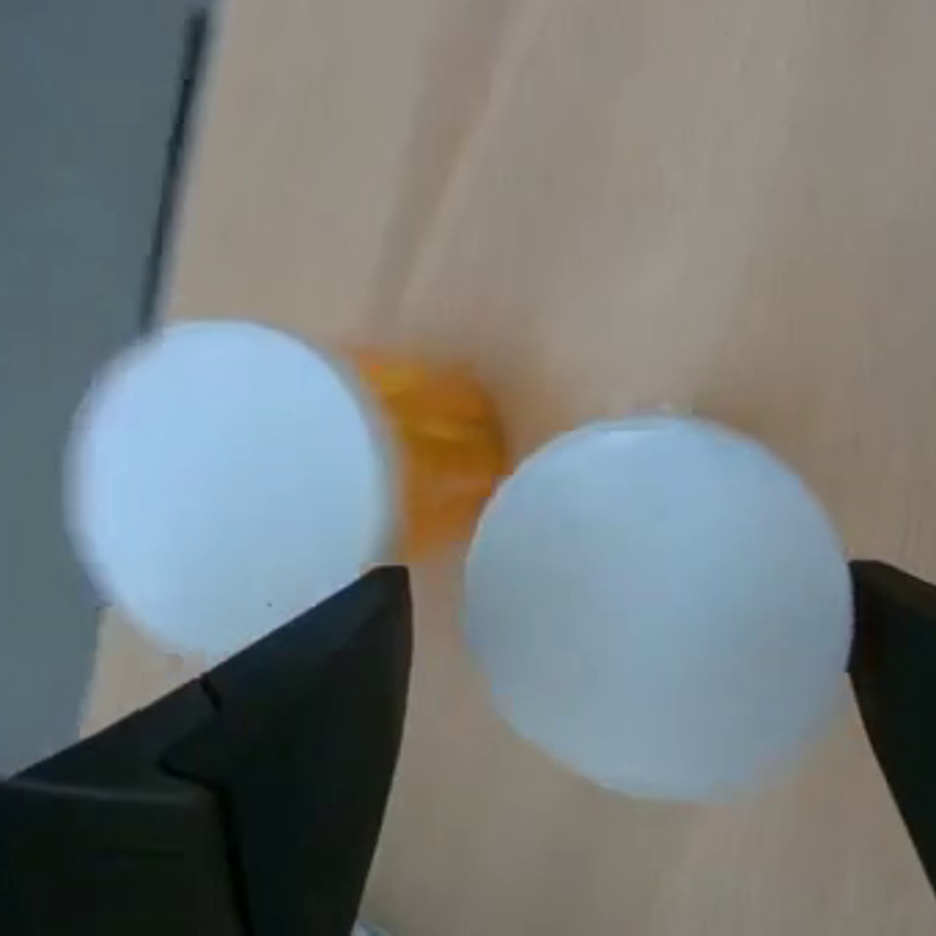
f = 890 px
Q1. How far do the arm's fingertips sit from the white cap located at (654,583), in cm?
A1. 1.8 centimeters

